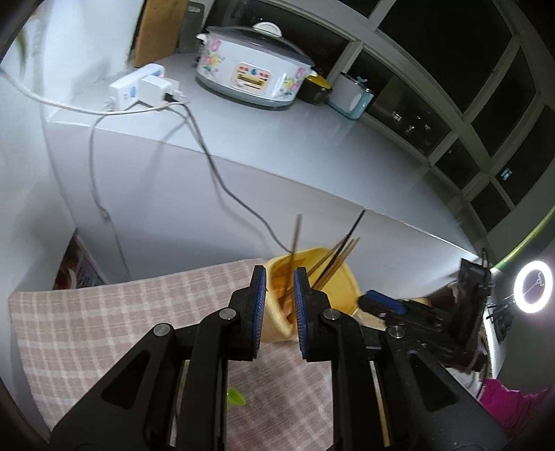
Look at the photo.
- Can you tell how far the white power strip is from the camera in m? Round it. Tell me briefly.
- About 0.24 meters.
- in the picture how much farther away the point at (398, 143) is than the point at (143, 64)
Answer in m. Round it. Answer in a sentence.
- My estimate is 0.55 meters.
